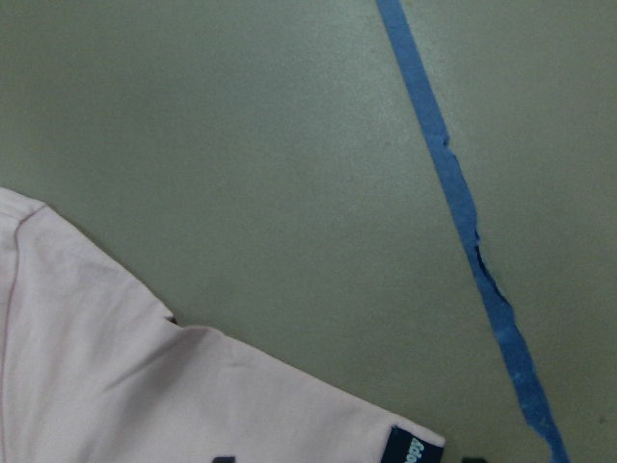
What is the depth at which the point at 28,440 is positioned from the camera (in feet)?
0.627

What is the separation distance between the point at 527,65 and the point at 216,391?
0.628 ft

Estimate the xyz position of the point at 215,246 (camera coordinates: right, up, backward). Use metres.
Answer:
(-0.042, -0.007, -0.197)

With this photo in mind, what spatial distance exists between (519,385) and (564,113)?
11.2cm

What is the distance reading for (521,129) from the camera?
18.7 centimetres

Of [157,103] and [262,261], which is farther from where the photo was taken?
[157,103]

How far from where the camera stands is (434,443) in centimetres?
16.9

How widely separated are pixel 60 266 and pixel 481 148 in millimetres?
194

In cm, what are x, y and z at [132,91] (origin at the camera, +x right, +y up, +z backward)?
(-8.6, 6.8, -21.7)

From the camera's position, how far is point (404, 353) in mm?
178

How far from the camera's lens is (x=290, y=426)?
0.180 metres

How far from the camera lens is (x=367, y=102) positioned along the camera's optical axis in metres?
0.198

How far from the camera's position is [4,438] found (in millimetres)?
193

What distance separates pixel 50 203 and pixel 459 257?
18.9cm

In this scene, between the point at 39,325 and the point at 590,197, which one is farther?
the point at 39,325

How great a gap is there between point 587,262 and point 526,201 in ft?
0.107

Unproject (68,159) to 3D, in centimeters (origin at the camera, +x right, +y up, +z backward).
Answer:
(-11.6, 3.4, -21.5)

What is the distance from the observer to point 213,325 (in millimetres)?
192

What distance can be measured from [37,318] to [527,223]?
216mm

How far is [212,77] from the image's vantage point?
212mm
